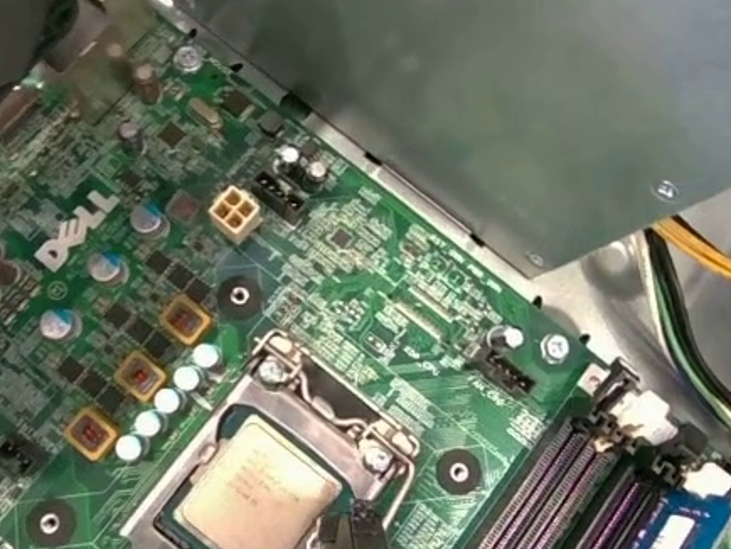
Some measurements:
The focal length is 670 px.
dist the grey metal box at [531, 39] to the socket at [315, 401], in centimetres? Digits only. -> 10.2
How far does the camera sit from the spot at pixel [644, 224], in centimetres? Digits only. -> 14.4
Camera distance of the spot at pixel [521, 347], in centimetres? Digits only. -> 18.9
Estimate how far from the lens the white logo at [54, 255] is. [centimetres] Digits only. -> 17.6
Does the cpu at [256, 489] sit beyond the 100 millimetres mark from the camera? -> Yes
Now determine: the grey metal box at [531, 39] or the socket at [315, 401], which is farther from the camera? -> socket
